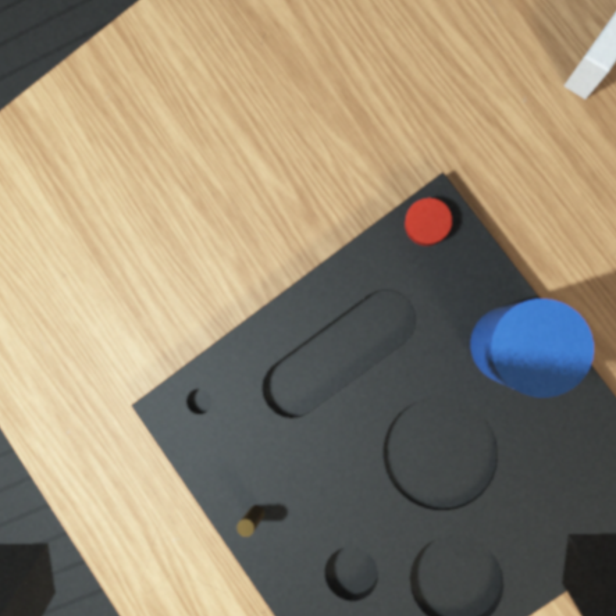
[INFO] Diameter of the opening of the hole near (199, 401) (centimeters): 1.3 cm
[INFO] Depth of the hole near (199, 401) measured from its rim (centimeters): 0.6 cm
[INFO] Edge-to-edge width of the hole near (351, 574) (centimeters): 2.6 cm
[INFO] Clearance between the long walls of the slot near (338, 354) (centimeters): 2.9 cm
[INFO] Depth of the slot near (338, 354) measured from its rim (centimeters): 0.6 cm
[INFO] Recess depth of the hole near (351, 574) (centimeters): 0.8 cm
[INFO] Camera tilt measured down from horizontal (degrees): 82°
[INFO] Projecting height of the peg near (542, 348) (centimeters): 5.8 cm
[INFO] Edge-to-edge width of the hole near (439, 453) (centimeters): 5.4 cm
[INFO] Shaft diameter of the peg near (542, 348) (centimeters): 3.7 cm
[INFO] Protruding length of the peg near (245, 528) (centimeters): 2.3 cm
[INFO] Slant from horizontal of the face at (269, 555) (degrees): 0°
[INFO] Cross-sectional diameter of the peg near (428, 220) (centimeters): 2.1 cm
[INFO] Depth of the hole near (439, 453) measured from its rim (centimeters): 0.4 cm
